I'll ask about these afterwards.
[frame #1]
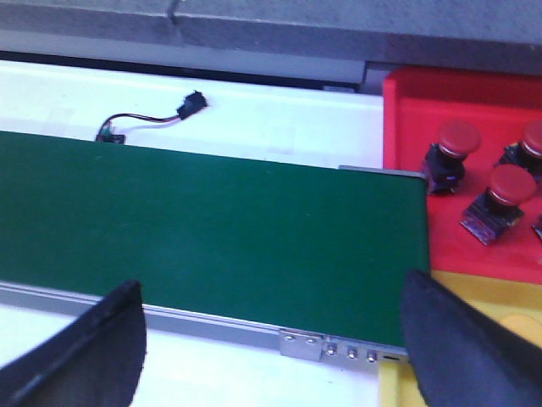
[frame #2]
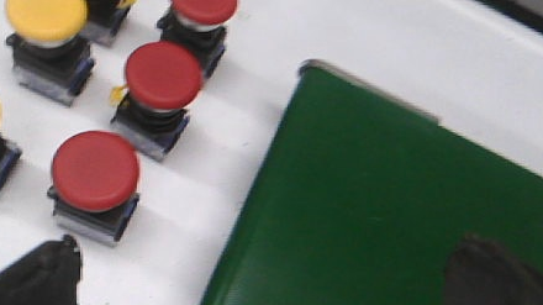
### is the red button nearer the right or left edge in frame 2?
left

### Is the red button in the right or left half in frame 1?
right

